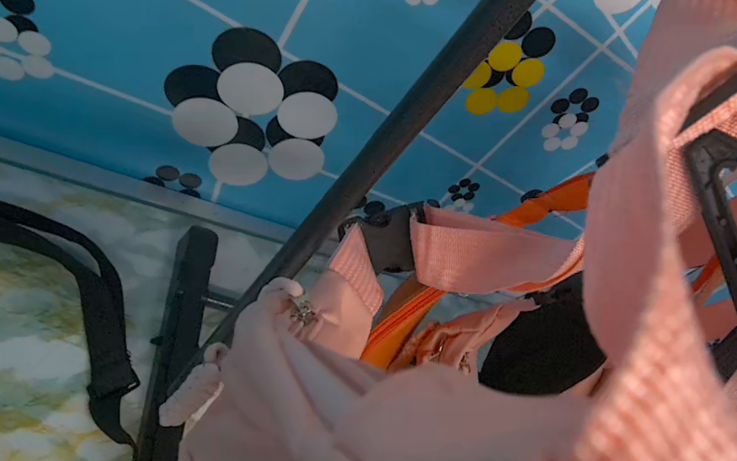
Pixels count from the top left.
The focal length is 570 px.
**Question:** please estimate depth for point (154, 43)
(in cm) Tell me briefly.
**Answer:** 48.9 centimetres, roughly.

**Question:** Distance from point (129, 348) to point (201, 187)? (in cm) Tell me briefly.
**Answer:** Somewhere around 18.2 centimetres.

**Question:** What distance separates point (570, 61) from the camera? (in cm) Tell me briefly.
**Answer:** Looks like 53.3 centimetres.

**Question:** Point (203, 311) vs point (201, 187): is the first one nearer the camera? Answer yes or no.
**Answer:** Yes

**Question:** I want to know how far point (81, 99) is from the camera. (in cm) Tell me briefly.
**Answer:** It's about 52.5 centimetres away.

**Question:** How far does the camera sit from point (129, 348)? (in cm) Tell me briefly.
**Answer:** Looks like 49.2 centimetres.

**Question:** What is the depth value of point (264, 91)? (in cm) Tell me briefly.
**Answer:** 53.5 centimetres or so.

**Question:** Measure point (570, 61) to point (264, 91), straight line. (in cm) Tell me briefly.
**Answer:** About 29.3 centimetres apart.

